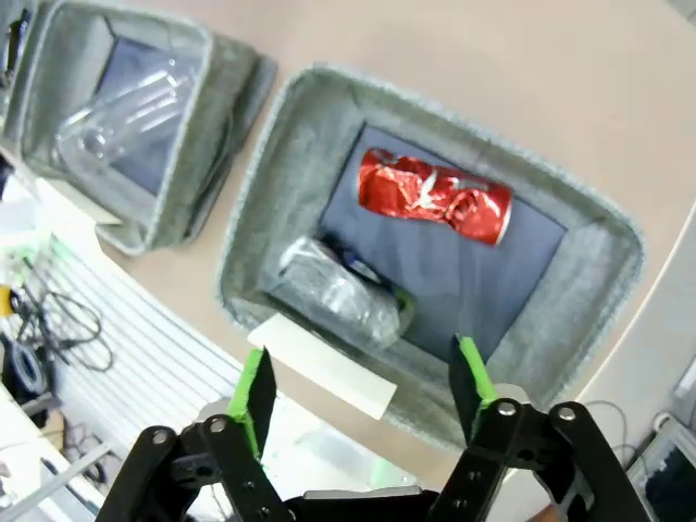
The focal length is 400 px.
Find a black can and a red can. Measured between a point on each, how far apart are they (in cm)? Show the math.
Black can: pixel (355, 262), depth ~ 36.5 cm
Red can: pixel (435, 198), depth ~ 28.6 cm
Difference across the image ~ 7.4 cm
Depth difference = 36.5 - 28.6 = 7.9 cm
Total distance = sqrt(difference across the image**2 + depth difference**2) = sqrt(7.4**2 + 7.9**2) = 10.8 cm
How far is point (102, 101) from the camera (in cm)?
41.1
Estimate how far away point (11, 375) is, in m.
0.73
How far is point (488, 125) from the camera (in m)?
0.33
